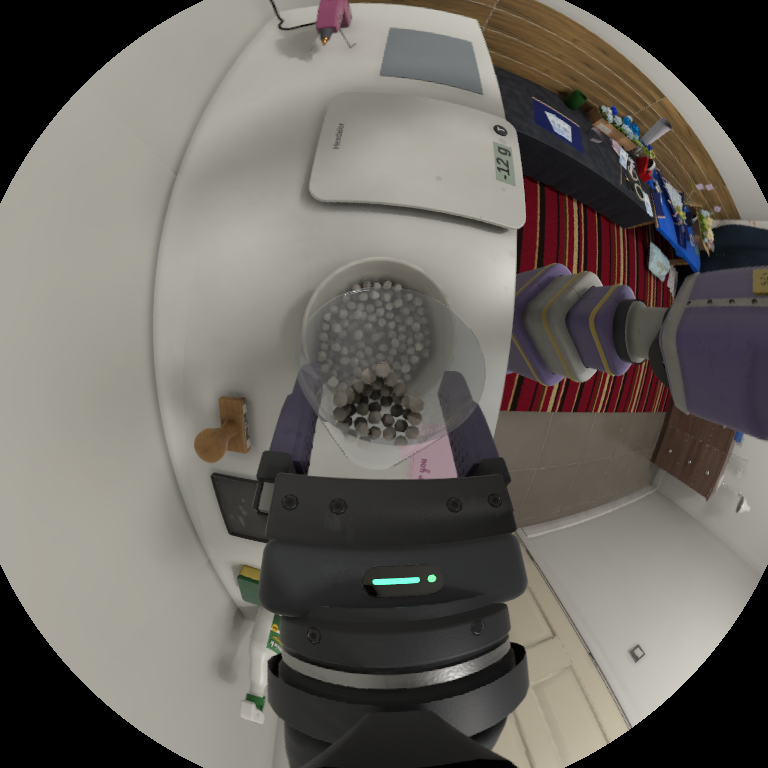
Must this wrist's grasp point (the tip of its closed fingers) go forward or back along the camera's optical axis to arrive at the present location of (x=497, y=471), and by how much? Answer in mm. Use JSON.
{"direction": "back", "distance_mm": 48}

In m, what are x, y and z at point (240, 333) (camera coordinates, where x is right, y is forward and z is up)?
(-0.145, 0.228, 0.051)

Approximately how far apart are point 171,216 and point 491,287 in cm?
38.4

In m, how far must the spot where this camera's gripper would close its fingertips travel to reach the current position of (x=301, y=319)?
0.139

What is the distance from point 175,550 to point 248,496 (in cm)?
17.4

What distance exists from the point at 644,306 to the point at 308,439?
1.839ft

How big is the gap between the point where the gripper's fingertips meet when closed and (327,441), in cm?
15.5

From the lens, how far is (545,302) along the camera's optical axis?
1.481ft

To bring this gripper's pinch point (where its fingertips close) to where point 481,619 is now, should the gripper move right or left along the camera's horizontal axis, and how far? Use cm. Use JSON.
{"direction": "right", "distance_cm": 2.0}

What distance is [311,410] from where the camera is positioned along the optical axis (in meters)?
0.102

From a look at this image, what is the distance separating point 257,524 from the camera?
0.281 m

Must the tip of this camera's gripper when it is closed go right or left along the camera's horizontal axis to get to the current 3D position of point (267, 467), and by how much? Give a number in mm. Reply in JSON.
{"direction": "left", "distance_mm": 37}

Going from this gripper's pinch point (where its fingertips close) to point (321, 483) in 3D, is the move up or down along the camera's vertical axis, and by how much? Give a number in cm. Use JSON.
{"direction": "down", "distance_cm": 3.0}

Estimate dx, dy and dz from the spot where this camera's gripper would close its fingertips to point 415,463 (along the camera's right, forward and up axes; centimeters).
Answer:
(3.5, 14.0, -9.0)

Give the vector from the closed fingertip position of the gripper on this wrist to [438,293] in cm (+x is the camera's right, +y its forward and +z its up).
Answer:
(4.3, 5.6, 6.8)

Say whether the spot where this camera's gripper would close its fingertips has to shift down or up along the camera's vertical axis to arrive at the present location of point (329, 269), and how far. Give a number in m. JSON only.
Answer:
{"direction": "up", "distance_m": 0.105}

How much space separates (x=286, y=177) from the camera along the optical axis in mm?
191

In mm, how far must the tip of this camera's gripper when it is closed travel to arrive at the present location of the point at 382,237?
161

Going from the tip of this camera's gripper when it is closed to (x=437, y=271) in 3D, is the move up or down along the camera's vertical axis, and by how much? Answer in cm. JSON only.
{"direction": "up", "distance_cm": 10.6}

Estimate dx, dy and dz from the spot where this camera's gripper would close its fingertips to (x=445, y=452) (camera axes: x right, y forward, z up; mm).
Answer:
(68, 139, -78)
